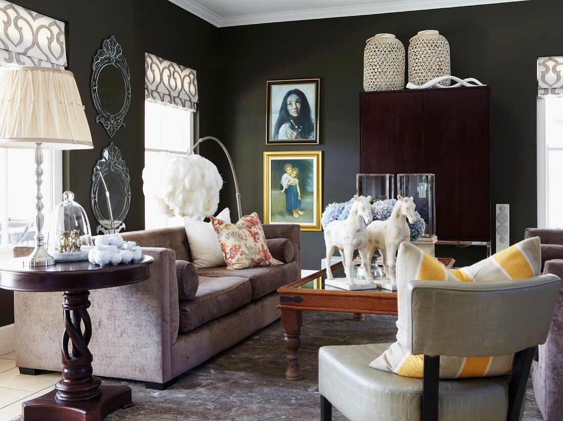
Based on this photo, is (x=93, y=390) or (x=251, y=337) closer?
(x=93, y=390)

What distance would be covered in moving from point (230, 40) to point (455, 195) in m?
3.23

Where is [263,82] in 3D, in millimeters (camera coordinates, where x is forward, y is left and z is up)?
(6746, 212, 1488)

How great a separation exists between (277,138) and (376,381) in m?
4.96

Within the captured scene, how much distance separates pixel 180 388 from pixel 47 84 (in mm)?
1700

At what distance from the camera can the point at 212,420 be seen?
270 cm

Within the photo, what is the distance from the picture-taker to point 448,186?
562 cm

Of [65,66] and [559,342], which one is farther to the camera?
[65,66]

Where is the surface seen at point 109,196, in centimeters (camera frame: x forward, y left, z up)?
(484, 144, 12)

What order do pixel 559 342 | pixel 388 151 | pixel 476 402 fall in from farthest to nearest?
pixel 388 151
pixel 559 342
pixel 476 402

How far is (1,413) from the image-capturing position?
9.32 ft

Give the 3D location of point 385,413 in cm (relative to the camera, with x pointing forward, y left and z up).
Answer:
(185, -33, -65)

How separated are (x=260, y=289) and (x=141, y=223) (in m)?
1.62

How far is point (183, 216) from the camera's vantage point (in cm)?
481

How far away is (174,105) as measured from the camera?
5895 mm

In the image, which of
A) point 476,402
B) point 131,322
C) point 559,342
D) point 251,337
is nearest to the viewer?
point 476,402

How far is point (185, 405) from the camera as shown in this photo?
289cm

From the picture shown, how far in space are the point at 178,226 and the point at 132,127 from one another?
3.81 ft

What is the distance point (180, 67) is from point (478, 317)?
16.4ft

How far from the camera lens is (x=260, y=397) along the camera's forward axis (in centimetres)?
299

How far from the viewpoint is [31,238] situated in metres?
4.30

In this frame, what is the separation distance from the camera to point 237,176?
687cm
